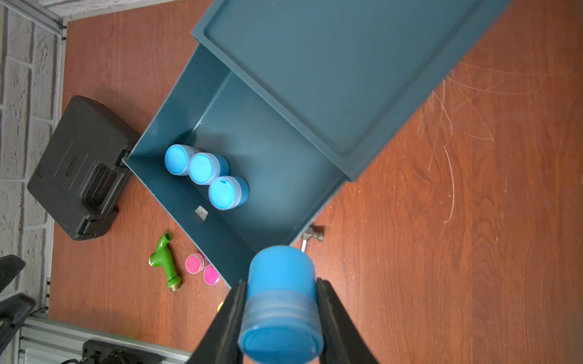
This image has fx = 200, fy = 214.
Comparing how far the round blue lid near (201,164) and the hammer are from the camera, the nearer is the round blue lid.
The real width of the round blue lid near (201,164) is roughly 1.0 inches.
The segment joining the round blue lid near (201,164) and the hammer near (314,234) has a length of 8.6 inches.
